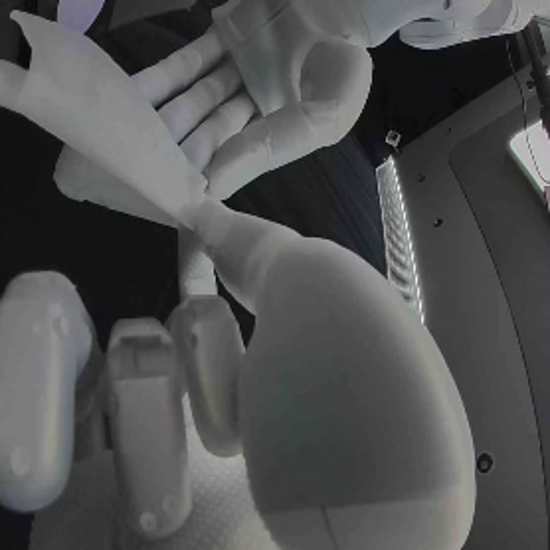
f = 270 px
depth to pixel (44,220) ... 0.4 meters
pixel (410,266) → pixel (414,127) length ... 1.3 meters
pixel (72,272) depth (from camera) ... 0.4 meters
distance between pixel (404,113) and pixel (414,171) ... 0.5 meters
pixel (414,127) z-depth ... 2.3 meters
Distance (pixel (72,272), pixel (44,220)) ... 0.1 meters
